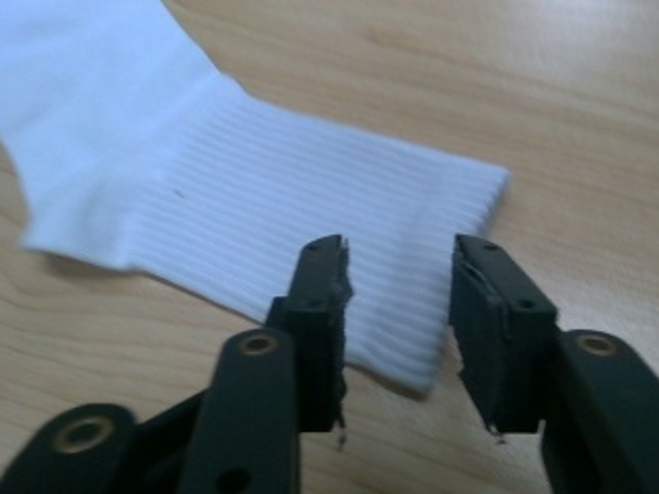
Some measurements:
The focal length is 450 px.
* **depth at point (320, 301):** 0.075 metres.
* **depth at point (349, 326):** 0.129 metres.
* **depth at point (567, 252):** 0.128 metres.
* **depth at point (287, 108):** 0.163 metres.
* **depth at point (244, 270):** 0.143 metres.
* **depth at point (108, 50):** 0.188 metres.
